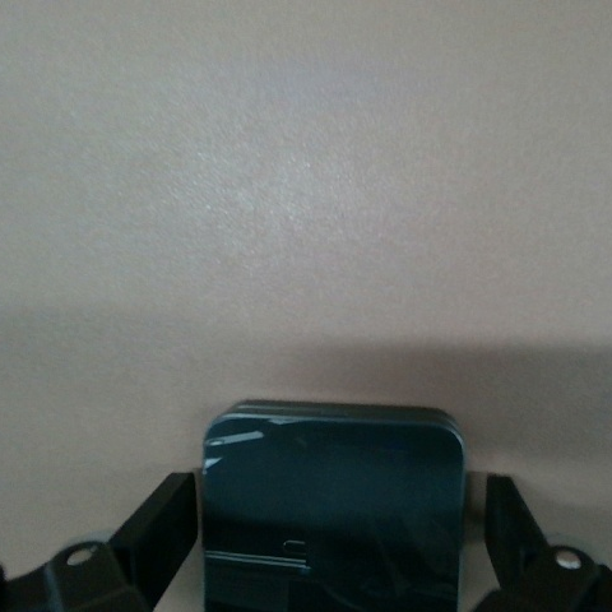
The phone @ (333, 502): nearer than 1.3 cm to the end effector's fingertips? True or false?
false

